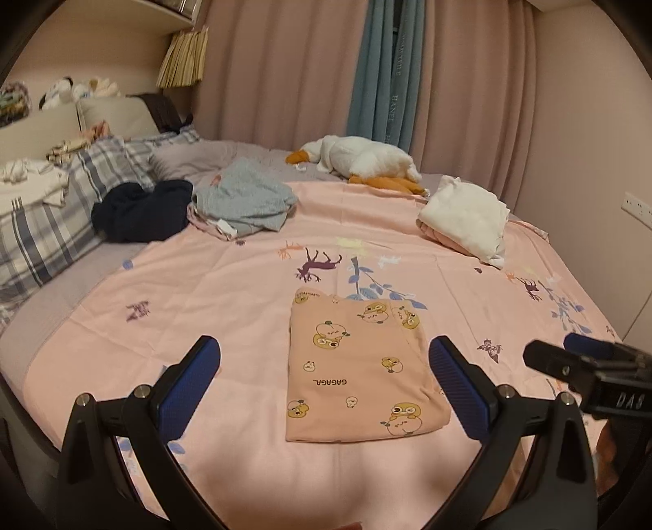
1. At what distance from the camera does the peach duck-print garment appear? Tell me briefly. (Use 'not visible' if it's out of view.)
Somewhere near 0.27 metres.
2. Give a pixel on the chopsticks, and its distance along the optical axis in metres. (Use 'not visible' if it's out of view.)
not visible
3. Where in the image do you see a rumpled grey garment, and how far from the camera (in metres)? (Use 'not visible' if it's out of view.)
(244, 198), 0.64 metres
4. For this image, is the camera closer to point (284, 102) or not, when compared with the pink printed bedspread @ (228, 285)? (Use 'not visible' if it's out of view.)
No
